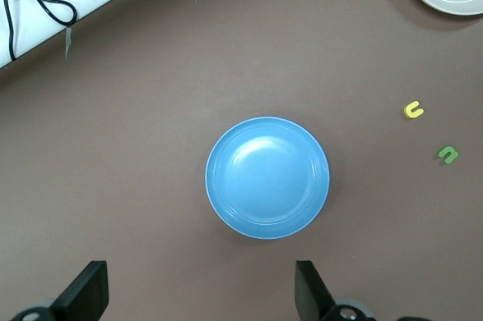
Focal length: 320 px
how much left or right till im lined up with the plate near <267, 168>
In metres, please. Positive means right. 0.085
